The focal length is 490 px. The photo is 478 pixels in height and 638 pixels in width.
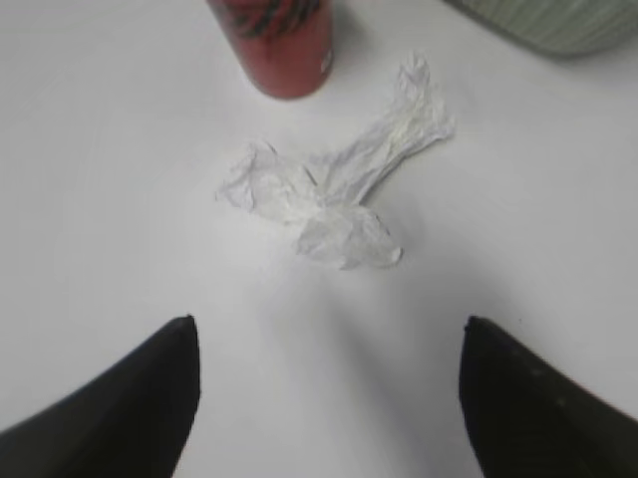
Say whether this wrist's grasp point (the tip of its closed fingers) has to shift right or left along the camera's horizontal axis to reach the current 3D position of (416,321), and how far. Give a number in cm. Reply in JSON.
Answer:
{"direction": "right", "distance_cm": 5.0}

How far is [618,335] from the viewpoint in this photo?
269 millimetres

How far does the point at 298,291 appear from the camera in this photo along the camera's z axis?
0.276 m

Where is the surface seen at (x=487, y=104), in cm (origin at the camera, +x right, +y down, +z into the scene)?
(9.6, -7.0, 28.4)

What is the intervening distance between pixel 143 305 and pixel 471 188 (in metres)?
0.198

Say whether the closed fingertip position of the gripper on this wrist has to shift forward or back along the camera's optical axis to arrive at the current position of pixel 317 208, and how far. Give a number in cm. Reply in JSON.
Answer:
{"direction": "forward", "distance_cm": 14.6}

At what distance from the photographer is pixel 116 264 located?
11.13 inches

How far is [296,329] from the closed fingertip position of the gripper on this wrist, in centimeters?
15.7

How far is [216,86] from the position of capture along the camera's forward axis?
29.2cm

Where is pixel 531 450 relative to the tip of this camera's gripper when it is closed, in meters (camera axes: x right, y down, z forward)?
(0.034, 0.006, -0.036)

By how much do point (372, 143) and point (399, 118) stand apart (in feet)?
0.073

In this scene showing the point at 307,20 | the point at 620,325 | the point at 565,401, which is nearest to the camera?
the point at 565,401

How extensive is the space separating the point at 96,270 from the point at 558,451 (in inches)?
10.47

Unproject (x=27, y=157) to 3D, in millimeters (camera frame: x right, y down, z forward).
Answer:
(-174, -39, 291)

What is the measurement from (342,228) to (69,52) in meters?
0.197

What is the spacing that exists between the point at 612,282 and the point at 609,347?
0.035m

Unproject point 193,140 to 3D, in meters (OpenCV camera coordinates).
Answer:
(-0.075, -0.049, 0.289)

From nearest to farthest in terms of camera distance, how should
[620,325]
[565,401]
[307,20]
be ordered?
1. [565,401]
2. [307,20]
3. [620,325]

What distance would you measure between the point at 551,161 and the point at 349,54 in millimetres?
132

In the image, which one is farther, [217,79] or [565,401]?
[217,79]

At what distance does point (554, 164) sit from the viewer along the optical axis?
280 mm

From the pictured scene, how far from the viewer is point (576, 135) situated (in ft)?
0.922

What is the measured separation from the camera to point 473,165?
281mm

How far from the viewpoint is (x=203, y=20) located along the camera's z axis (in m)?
0.296

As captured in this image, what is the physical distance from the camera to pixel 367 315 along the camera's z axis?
10.78 inches

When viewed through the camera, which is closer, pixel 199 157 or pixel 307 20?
pixel 307 20
